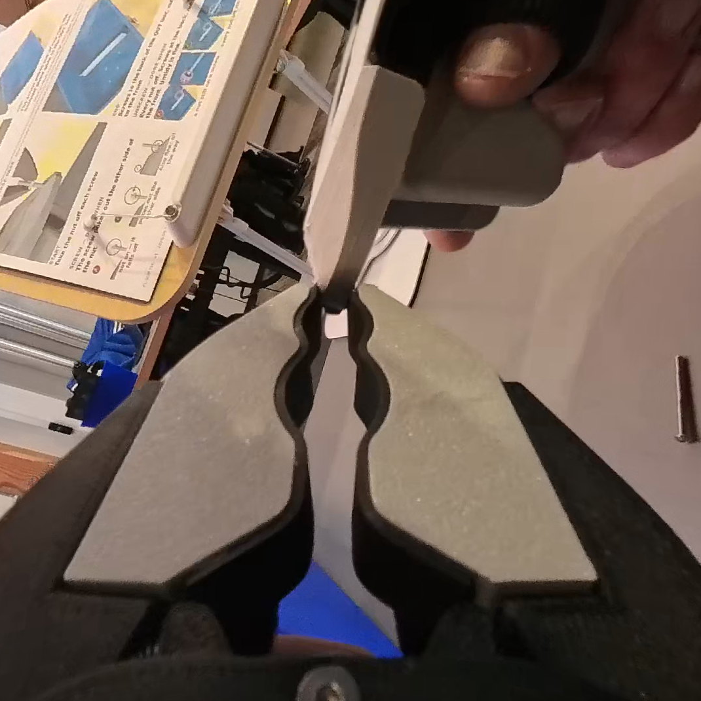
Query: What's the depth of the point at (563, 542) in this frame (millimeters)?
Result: Around 69 millimeters
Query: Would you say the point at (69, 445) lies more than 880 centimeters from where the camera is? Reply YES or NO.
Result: NO
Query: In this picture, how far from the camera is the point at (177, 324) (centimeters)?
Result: Around 190 centimeters
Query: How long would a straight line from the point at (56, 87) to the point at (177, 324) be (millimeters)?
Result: Around 1503 millimeters
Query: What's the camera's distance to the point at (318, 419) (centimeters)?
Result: Around 48 centimeters
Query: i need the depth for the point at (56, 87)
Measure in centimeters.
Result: Around 45 centimeters
